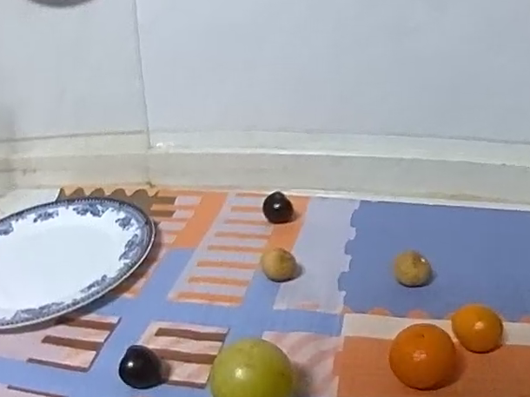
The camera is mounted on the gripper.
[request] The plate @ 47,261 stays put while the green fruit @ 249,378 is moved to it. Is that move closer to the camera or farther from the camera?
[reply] Farther.
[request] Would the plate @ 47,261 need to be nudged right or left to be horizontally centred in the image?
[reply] Right.
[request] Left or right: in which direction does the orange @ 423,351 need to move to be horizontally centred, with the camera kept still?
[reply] Left.
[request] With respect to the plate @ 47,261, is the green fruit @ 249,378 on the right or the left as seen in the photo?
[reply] Right.
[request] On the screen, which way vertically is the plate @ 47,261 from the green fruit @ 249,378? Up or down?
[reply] Up.
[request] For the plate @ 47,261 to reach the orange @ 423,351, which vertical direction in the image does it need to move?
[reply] Down.
